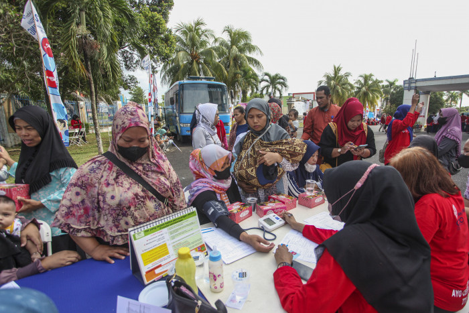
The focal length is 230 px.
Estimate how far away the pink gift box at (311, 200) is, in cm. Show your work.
Endpoints: (298, 201), (324, 197)
Physical size ≈ 28.4 cm
Size in the image = √((324 − 298)² + (201 − 197)²) = 26 px
Depth = focal length × physical size ÷ size in the image = 230 × 28.4 ÷ 26 = 251.2 cm
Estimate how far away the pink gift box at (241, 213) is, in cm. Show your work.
Endpoints: (228, 210), (252, 210)
Physical size ≈ 21.7 cm
Size in the image = 252 − 228 = 24 px
Depth = focal length × physical size ÷ size in the image = 230 × 21.7 ÷ 24 = 208.0 cm
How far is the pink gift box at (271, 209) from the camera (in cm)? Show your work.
Endpoints: (255, 210), (286, 206)
Physical size ≈ 28.6 cm
Size in the image = √((286 − 255)² + (210 − 206)²) = 31 px
Depth = focal length × physical size ÷ size in the image = 230 × 28.6 ÷ 31 = 212.2 cm
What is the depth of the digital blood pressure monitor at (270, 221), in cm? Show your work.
Endpoints: (258, 226), (279, 216)
Physical size ≈ 19.7 cm
Size in the image = √((279 − 258)² + (226 − 216)²) = 23 px
Depth = focal length × physical size ÷ size in the image = 230 × 19.7 ÷ 23 = 197.0 cm
